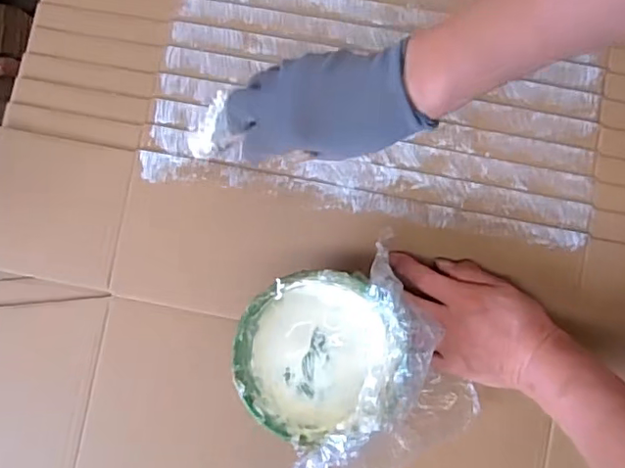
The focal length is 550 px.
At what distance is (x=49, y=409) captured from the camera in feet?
1.860

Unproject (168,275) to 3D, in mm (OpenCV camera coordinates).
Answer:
(-131, 38, 502)

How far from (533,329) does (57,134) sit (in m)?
0.453

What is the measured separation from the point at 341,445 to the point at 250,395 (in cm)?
7.8

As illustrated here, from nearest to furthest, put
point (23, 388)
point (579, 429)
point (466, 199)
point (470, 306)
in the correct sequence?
1. point (579, 429)
2. point (470, 306)
3. point (466, 199)
4. point (23, 388)

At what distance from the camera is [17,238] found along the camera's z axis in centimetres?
51.4

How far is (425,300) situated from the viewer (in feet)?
1.525

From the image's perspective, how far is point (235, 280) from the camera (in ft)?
1.634

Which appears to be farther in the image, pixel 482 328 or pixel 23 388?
pixel 23 388

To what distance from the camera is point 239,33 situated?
0.527 metres

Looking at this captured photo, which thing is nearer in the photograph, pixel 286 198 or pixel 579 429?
pixel 579 429

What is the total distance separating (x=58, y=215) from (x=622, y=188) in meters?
0.517

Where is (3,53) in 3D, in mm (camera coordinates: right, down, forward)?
(-529, -309, 949)

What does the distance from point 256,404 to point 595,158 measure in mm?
370

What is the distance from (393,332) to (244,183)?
190 millimetres

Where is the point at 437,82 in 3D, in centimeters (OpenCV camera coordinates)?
(8.0, -9.7, 35.6)

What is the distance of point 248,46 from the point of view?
52.4 centimetres

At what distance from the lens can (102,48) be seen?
0.530 m

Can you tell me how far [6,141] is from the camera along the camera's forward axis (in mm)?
511

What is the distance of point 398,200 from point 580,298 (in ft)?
0.590

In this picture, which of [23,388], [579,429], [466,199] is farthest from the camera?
[23,388]

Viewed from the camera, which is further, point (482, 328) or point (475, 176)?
point (475, 176)

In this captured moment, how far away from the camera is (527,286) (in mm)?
485
